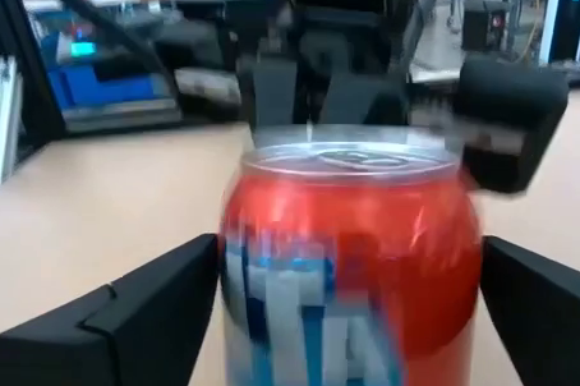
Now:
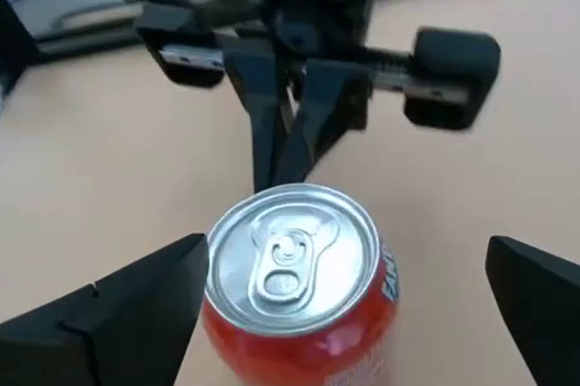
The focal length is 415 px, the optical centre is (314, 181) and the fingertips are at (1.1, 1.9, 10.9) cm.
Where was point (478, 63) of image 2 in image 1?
[541, 88]
